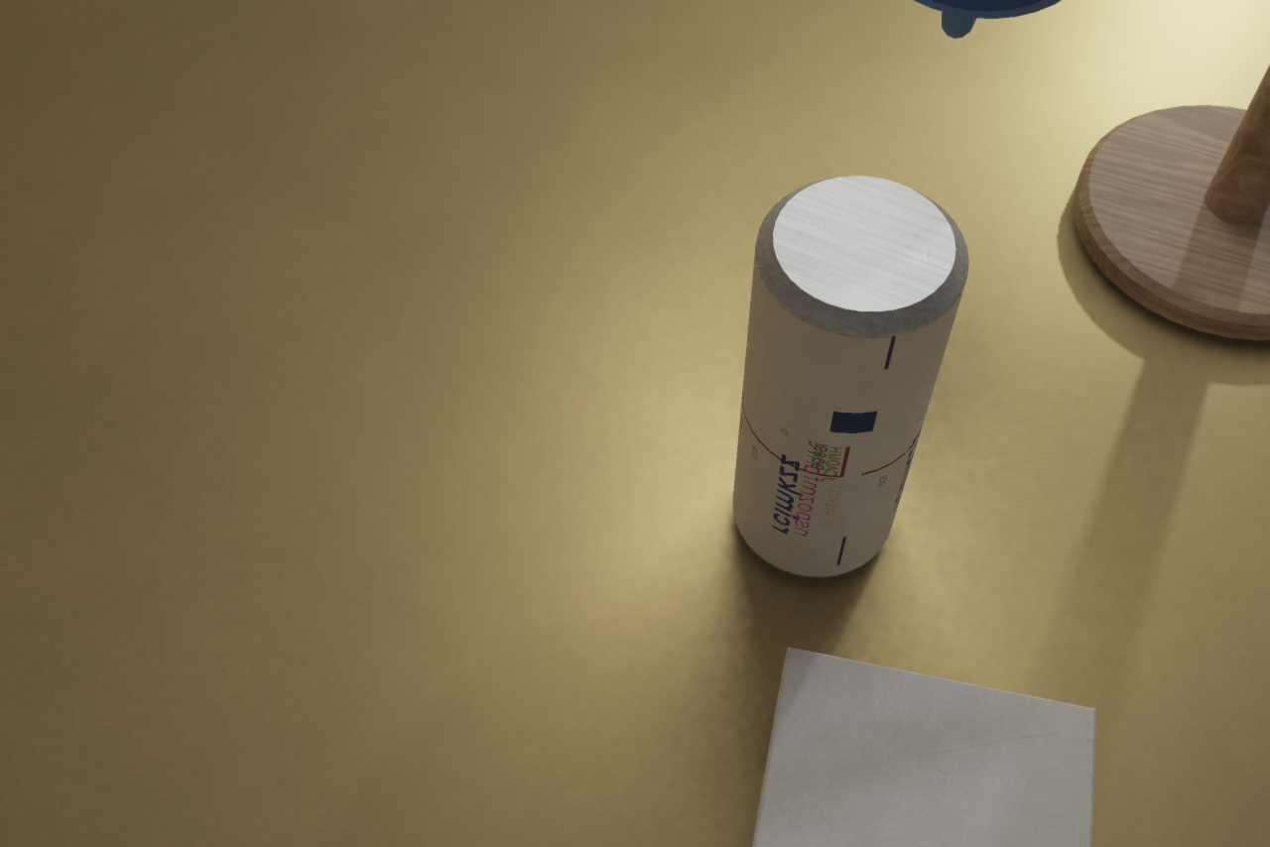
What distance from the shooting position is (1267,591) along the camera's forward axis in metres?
0.407

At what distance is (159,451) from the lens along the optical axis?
0.444 m

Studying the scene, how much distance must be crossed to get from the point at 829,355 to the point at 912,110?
0.849ft

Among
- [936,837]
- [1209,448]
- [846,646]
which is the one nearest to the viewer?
[936,837]

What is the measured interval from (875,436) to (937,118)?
0.783 feet

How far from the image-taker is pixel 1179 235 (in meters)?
0.473

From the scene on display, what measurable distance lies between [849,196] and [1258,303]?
0.214 metres

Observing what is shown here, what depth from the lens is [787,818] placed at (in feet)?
1.059

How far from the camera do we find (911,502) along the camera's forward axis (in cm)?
42.7

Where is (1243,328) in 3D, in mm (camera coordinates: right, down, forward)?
(218, -34, 455)

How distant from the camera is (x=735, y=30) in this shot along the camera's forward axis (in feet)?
1.853

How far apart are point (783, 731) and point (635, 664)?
73 mm

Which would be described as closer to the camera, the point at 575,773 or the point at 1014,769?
the point at 1014,769

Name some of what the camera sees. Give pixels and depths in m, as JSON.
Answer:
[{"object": "can", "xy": [840, 367], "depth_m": 0.315}]

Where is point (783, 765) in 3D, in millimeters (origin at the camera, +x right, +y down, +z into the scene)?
(39, 89, 331)

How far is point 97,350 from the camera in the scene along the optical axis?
0.470 metres

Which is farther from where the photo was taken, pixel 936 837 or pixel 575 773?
pixel 575 773

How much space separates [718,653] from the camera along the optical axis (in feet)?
1.306
